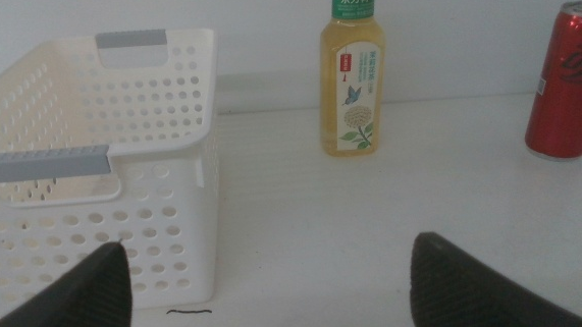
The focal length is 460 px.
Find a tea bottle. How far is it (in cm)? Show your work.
Location: (352, 76)
Opposite edges: (320, 63), (383, 63)
Size in the image = 383 − 320 = 63 px
Physical size ≈ 6.3 cm
Depth = focal length × physical size ÷ size in the image = 460 × 6.3 ÷ 63 = 46.0 cm
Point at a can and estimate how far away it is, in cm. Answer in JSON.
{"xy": [560, 86], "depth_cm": 43.6}
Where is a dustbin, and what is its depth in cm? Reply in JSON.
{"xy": [83, 173], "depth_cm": 25.5}
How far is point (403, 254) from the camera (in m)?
0.38
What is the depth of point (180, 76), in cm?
50.0
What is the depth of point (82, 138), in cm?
52.8
